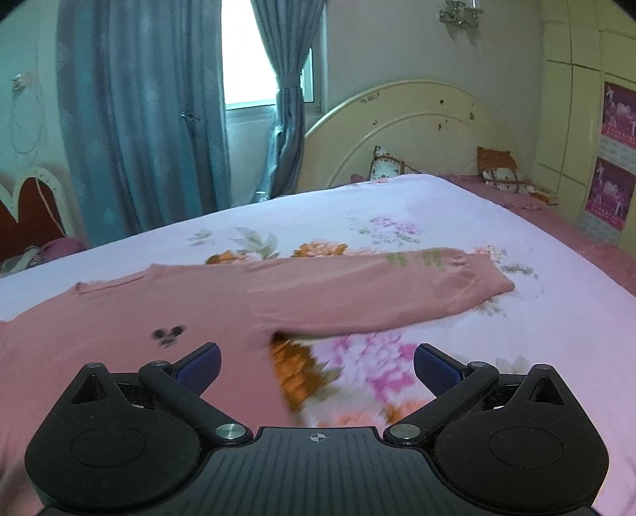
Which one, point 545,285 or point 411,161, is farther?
point 411,161

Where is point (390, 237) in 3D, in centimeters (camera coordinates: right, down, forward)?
(14.1, -7.0, 54.7)

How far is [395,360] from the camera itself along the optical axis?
314 millimetres

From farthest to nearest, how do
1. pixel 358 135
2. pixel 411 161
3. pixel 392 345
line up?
pixel 411 161
pixel 358 135
pixel 392 345

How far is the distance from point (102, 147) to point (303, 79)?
1081mm

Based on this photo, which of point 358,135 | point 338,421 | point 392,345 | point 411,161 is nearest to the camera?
point 338,421

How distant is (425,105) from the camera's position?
57.28 inches

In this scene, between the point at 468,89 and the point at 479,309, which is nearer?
the point at 479,309

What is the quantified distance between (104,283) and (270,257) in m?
0.32

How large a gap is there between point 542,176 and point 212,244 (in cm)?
276.1

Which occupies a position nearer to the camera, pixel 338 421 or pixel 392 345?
pixel 338 421

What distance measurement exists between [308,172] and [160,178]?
0.75 meters

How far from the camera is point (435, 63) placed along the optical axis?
1.36m

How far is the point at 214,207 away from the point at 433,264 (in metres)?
1.19

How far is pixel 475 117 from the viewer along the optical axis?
62.44 inches

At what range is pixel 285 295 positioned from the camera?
412 mm

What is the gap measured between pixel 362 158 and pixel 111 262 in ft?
4.53

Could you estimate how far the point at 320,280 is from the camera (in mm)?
444

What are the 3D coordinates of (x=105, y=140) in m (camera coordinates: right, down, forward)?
(-0.983, -0.629, 1.029)

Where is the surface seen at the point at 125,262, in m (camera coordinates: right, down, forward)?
(-0.384, -0.024, 0.513)

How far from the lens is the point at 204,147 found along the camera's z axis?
1.22m

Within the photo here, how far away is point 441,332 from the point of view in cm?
34.2

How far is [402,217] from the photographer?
0.61m
